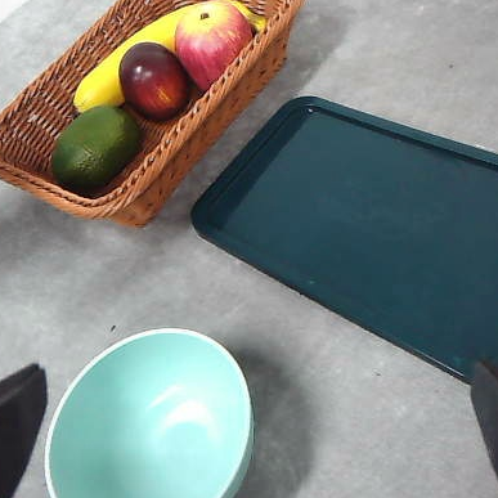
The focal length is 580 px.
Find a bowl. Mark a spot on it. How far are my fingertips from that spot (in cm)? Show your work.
Where the fingertips would meet: at (263, 380), depth ≈ 12.3 cm
Bowl: at (152, 436), depth ≈ 37.0 cm
Ahead = object depth - fingertip depth = 37.0 - 12.3 = 24.7 cm
Right of the fingertips ≈ -6.8 cm
Down from the fingertips ≈ 9.5 cm
Total distance = √(ahead² + right² + down²) = √(24.7² + (-6.8)² + 9.5²) = 27.3 cm
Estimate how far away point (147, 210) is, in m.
0.472
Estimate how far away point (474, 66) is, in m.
0.490
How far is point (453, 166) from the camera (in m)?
0.430
